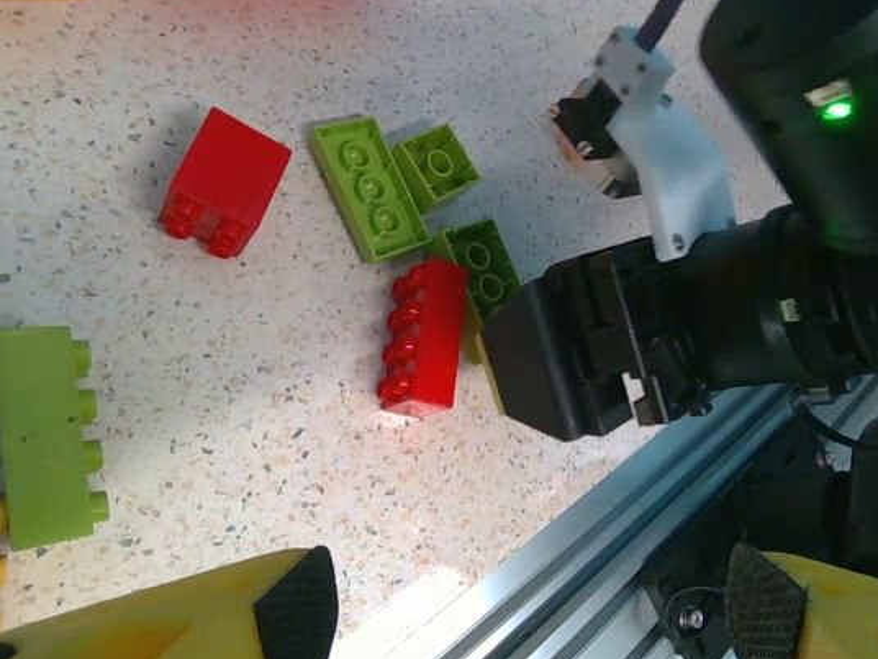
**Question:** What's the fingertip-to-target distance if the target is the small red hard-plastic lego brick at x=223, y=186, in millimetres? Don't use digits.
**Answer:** one hundred ninety-nine millimetres

